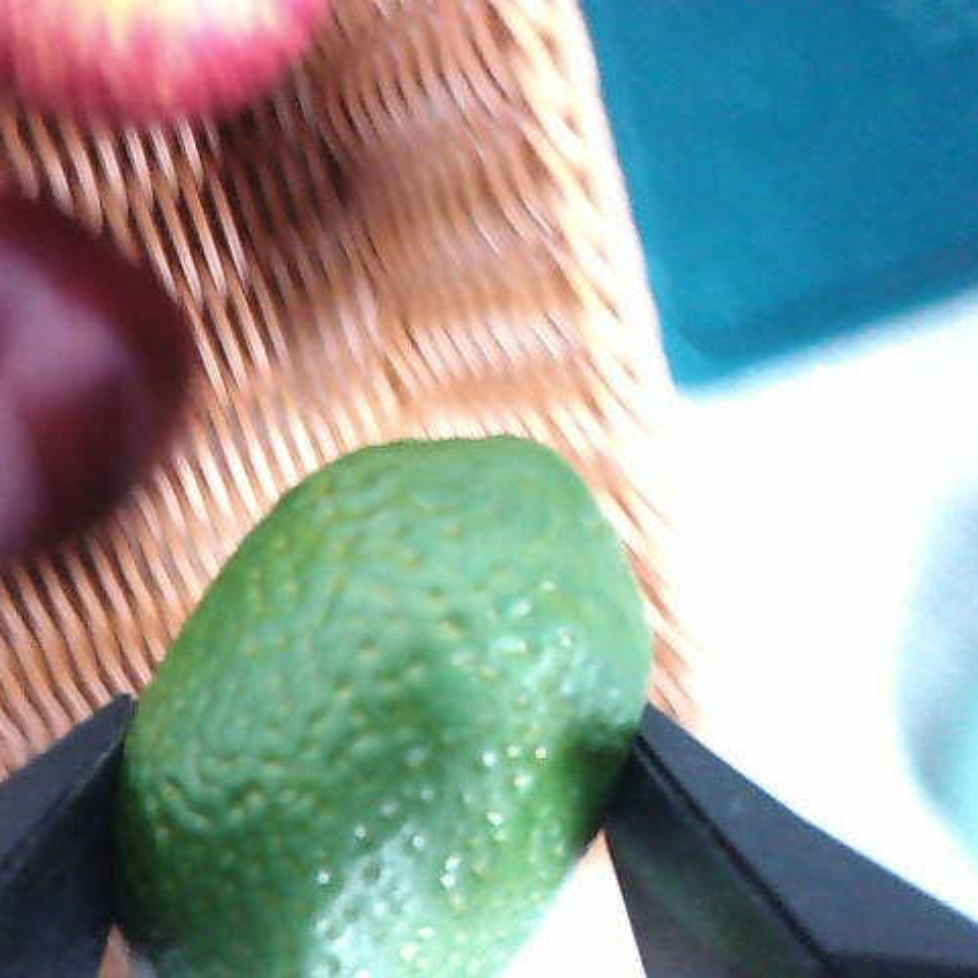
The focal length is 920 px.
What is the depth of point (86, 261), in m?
0.144
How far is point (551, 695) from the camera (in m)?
0.086
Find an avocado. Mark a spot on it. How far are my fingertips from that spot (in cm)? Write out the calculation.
Where the fingertips would meet: pixel (377, 711), depth ≈ 12.3 cm
Avocado: pixel (386, 714), depth ≈ 8.2 cm
Forward = object depth - fingertip depth = 8.2 - 12.3 = -4.1 cm
Right of the fingertips ≈ 0.0 cm
Down from the fingertips ≈ -1.0 cm
Straight-line distance = √(forward² + right² + down²) = √((-4.1)² + 0.0² + (-1.0)²) = 4.2 cm
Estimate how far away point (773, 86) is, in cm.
22.5
